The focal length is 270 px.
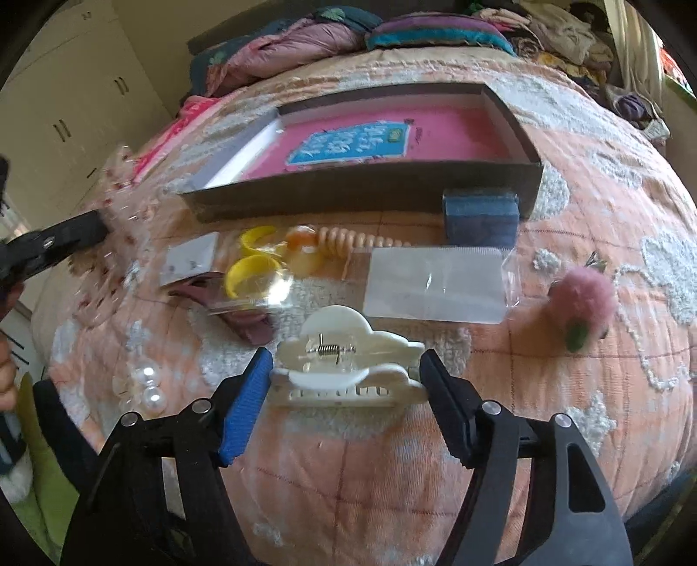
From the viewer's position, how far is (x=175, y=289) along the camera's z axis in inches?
6.86

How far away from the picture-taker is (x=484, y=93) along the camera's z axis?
0.751 ft

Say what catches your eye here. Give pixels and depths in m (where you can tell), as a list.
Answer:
- coiled hair tie (348, 242)
- pink pompom (579, 300)
- blue box (479, 215): 0.123 m
- yellow ring pack (252, 270)
- clear packet (435, 283)

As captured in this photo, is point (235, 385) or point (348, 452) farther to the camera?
point (348, 452)

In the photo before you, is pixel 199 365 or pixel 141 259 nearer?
pixel 199 365

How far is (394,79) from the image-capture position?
0.405m

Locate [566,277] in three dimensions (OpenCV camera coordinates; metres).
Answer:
(0.102, -0.004, 0.093)

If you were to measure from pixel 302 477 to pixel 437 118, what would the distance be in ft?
1.119

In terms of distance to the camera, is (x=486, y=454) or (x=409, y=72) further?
(x=409, y=72)

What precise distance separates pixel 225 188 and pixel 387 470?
219mm

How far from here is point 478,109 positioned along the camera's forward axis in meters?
0.242

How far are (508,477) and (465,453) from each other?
0.057 ft

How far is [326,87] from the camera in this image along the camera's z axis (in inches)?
17.44

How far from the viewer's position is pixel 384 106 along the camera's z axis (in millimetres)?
289

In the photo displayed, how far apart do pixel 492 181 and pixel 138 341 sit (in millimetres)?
291

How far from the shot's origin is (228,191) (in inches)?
7.56

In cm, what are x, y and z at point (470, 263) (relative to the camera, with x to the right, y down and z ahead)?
(6.0, -1.1, 12.0)

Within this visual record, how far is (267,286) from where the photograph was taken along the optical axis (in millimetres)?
145
